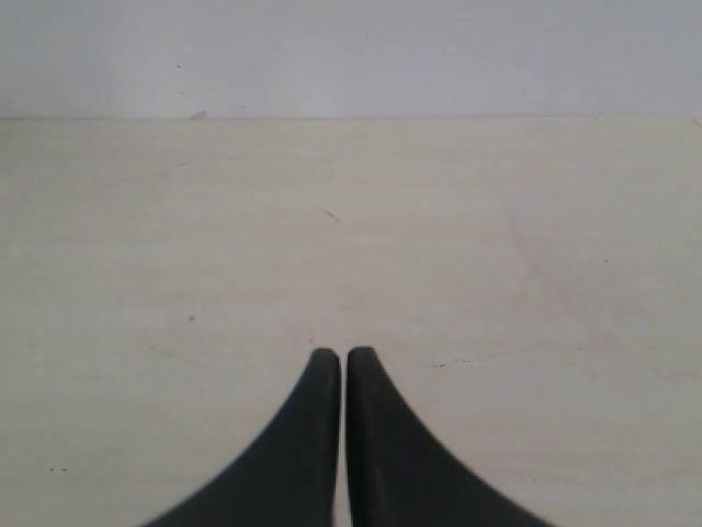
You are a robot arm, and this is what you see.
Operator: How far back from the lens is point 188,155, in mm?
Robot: Approx. 595 millimeters.
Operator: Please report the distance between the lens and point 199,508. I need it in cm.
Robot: Approx. 6 centimeters.
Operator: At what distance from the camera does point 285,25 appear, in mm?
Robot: Approx. 598 millimeters.
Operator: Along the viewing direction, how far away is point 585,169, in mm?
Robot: Approx. 544 millimeters.
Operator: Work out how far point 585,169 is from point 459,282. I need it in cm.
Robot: Approx. 23 centimeters.
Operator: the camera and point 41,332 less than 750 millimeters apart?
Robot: Yes.
